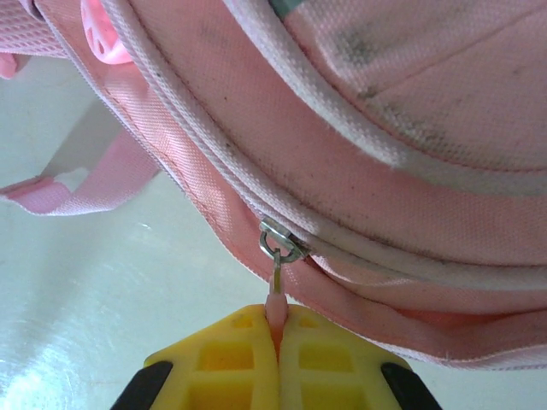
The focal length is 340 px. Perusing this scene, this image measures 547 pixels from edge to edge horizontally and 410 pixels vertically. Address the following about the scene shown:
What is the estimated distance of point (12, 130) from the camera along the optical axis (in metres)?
0.181

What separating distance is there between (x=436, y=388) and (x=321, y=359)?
0.146 m

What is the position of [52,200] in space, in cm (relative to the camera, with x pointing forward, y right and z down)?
(17.7, -11.7, -0.3)

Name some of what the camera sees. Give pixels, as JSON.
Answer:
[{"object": "metal slider", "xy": [281, 242]}]

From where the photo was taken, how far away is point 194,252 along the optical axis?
181 millimetres

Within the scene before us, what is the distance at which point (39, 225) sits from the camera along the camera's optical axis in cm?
19.1

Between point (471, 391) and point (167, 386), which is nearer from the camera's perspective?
point (167, 386)

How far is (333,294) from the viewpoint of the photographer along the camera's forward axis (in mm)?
120

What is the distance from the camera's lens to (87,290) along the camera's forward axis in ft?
0.639

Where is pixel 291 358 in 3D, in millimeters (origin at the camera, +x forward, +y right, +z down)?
(65, 4, 30)

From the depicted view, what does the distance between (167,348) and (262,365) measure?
0.021 m

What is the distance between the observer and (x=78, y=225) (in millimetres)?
187

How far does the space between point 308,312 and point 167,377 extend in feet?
0.128

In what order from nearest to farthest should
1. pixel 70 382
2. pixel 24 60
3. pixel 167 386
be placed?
pixel 167 386 < pixel 24 60 < pixel 70 382

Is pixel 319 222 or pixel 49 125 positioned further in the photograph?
pixel 49 125

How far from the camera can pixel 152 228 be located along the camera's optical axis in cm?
18.2

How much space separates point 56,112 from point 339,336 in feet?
0.596

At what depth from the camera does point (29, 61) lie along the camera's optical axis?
0.565 ft
